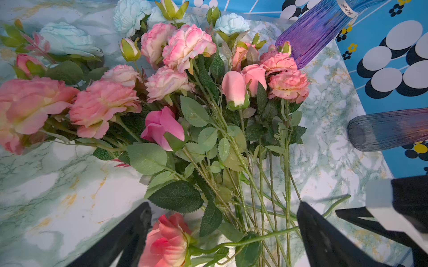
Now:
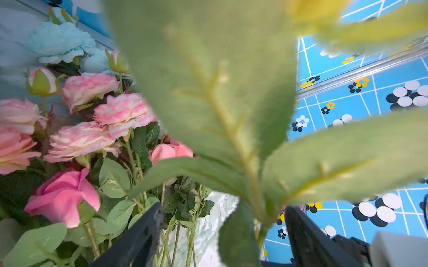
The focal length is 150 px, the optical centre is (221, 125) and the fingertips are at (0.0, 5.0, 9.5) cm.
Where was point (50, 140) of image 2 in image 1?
[145, 88]
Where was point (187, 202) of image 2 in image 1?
[271, 129]
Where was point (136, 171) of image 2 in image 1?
[211, 104]
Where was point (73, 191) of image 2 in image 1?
[157, 125]
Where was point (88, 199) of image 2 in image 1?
[171, 131]
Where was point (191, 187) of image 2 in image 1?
[272, 115]
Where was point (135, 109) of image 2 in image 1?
[187, 39]
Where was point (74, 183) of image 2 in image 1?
[156, 120]
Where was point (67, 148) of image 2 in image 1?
[155, 89]
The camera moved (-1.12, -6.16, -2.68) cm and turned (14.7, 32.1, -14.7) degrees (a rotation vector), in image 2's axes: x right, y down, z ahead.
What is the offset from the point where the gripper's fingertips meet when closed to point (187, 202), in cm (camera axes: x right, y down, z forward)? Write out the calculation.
Same point in image 1: (271, 129)
Lens distortion: small, but non-square pixels can throw off triangulation
Depth ≈ 29.5 cm
Right of the camera ≈ -6.7 cm
Down from the camera ≈ 14.3 cm
From the fingertips = (right, down, depth) - fingertips = (-6.7, 14.3, 29.5) - (0.0, 5.0, 9.5) = (-6.7, 9.3, 20.0) cm
Between the fingers? no
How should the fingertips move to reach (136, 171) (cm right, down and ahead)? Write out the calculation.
Same point in image 1: (211, 104)
Lens distortion: small, but non-square pixels can throw off triangulation
Depth ≈ 22.8 cm
Right of the camera ≈ -13.0 cm
Down from the camera ≈ 6.5 cm
From the fingertips = (right, down, depth) - fingertips = (-13.0, 6.5, 22.8) - (0.0, 5.0, 9.5) = (-13.0, 1.5, 13.3) cm
Between the fingers? no
